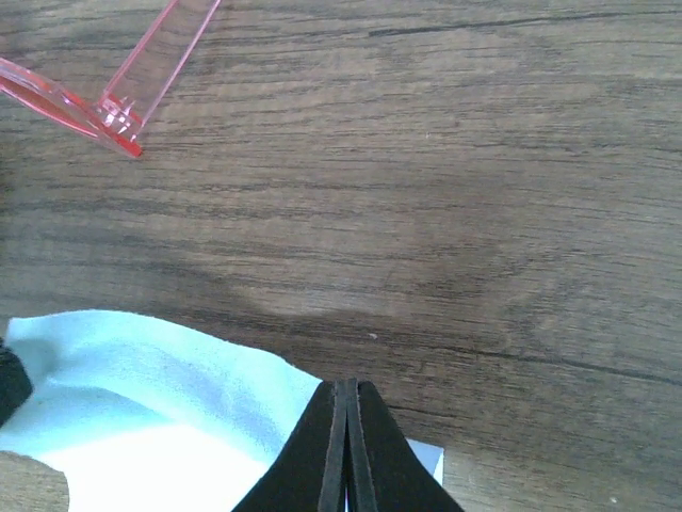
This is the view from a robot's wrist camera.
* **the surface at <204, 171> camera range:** 15 centimetres
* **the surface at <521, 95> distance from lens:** 13 centimetres
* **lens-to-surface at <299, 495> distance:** 5 centimetres
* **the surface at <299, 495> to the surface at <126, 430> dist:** 8 centimetres
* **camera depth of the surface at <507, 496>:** 12 centimetres
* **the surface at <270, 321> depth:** 14 centimetres
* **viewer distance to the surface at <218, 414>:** 11 centimetres
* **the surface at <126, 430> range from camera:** 11 centimetres
